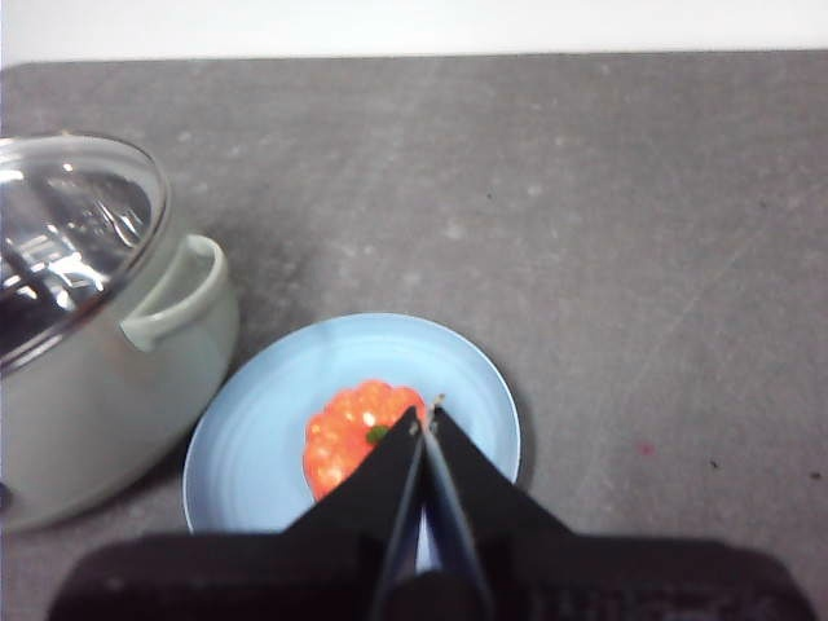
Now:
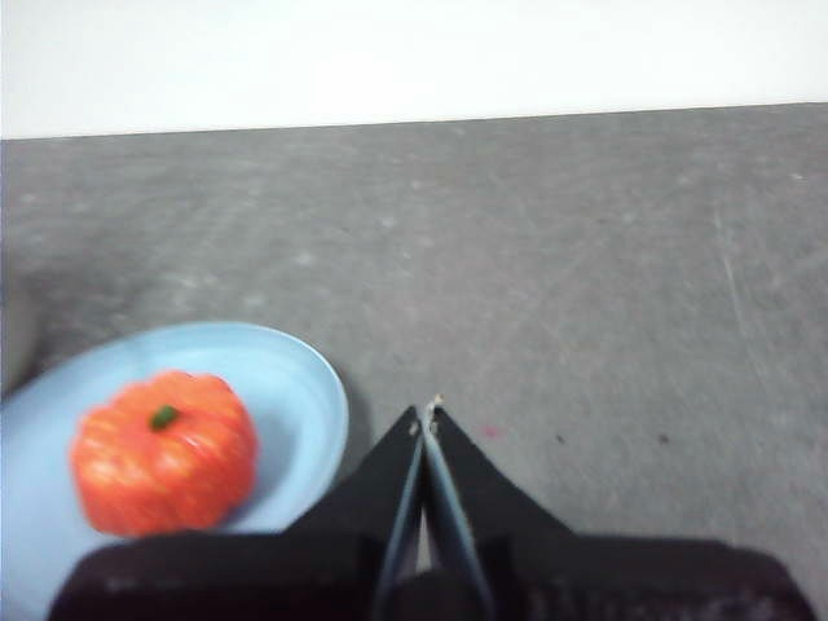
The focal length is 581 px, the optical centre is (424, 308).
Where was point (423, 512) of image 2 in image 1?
on the gripper
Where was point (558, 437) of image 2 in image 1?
[712, 462]
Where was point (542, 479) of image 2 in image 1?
[697, 504]
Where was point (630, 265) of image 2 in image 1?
[793, 267]
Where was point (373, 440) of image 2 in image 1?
[536, 443]
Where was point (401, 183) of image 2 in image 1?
[544, 138]
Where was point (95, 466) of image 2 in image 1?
[329, 473]
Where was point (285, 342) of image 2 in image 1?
[453, 339]
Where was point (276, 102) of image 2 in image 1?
[409, 28]
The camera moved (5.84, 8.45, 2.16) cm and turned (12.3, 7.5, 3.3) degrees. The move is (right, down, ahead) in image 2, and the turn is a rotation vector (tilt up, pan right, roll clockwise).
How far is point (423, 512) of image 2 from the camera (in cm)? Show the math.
Match in image 1: it moves with the camera, so can't triangulate
Estimated depth ≈ 12.1 cm
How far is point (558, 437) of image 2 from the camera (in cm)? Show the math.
Match in image 1: (712, 462)
Lens distortion: small
With the camera's turn undone = (712, 462) rotated by (-12.3, -7.5, -3.3) degrees = (653, 577)
Parallax in y = 577 - 437 = 140 px
Pixels from centre = 577 - 308 = 269 px
Depth = (focal length × move down - pixels from centre × move ahead) / parallax = (581 × 8.45 - 269 × 2.16) / 140 = (4909.45 - 581.04) / 140 = 4328.41 / 140 = 30.9 cm
